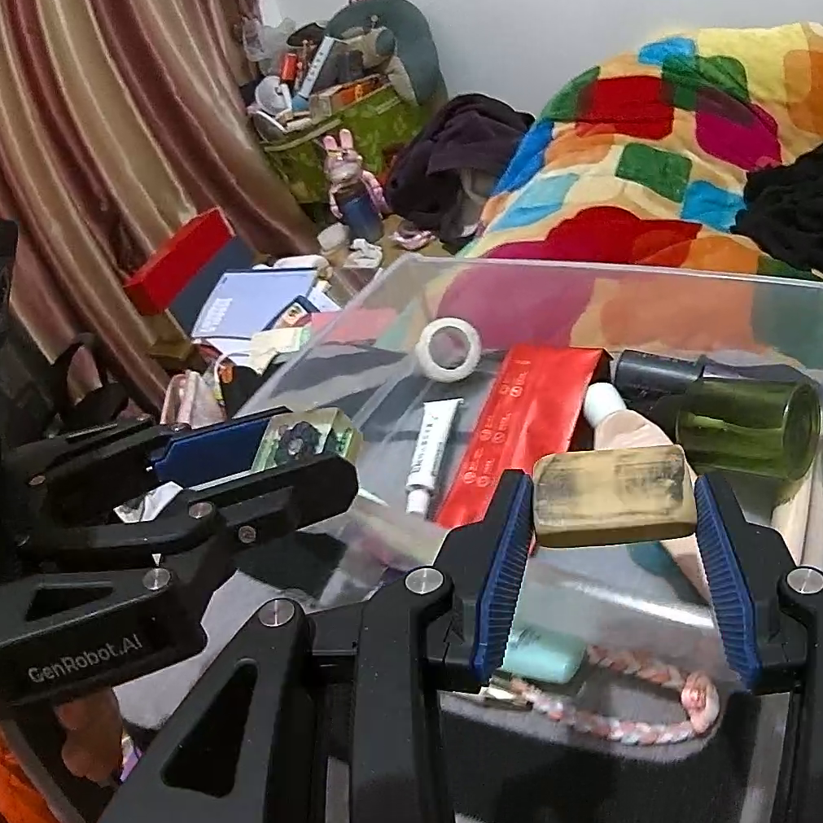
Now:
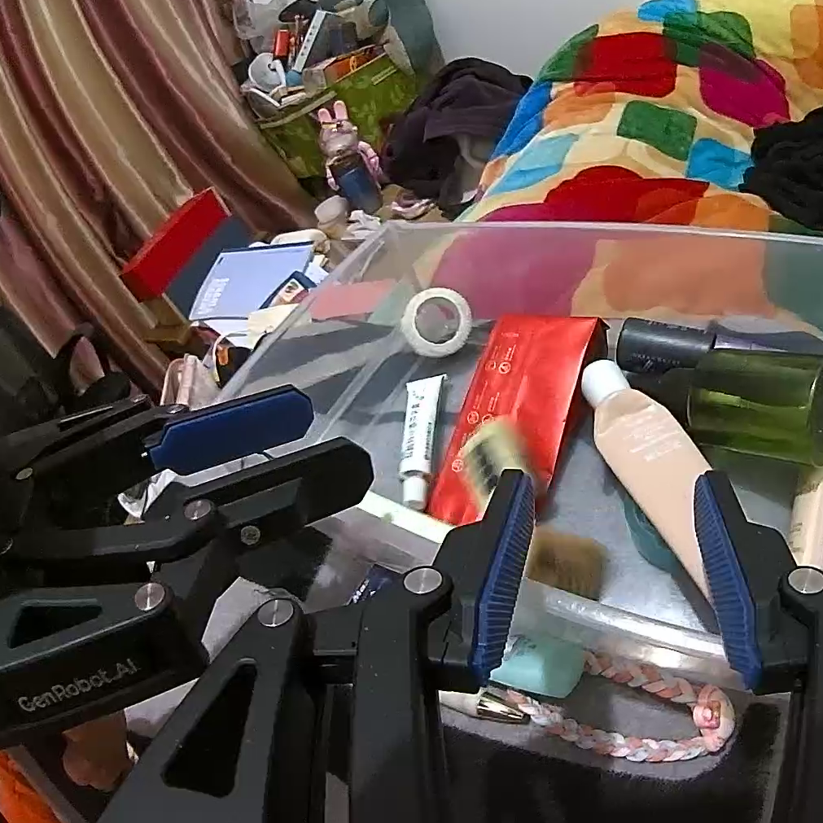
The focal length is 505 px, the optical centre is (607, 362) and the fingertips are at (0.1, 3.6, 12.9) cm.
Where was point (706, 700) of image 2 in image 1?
[693, 684]
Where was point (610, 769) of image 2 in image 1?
[606, 752]
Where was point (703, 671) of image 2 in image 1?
[692, 660]
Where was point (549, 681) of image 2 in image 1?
[550, 669]
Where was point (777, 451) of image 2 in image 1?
[757, 468]
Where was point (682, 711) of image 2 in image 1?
[672, 698]
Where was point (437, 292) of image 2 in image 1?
[450, 322]
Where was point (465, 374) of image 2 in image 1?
[474, 397]
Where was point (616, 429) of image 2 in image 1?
[614, 445]
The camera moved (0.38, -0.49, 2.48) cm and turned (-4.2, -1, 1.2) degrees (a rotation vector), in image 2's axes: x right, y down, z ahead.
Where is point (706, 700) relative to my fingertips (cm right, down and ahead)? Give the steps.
In image 1: (693, 684)
Lens distortion: too large to triangulate
Depth ≈ 12.2 cm
Right of the camera ≈ 2.9 cm
Down from the camera ≈ 9.9 cm
From the fingertips = (right, down, depth) - fingertips = (2.9, 9.9, 12.2) - (0.1, 3.6, 12.9) = (2.8, 6.3, -0.7) cm
Between the fingers? no
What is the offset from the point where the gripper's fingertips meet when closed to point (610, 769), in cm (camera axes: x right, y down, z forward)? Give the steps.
In image 1: (606, 752)
Lens distortion: too large to triangulate
Depth ≈ 12.4 cm
Right of the camera ≈ 0.1 cm
Down from the camera ≈ 13.2 cm
From the fingertips = (right, down, depth) - fingertips = (0.1, 13.2, 12.4) - (0.1, 3.6, 12.9) = (0.0, 9.6, -0.5) cm
Between the fingers? no
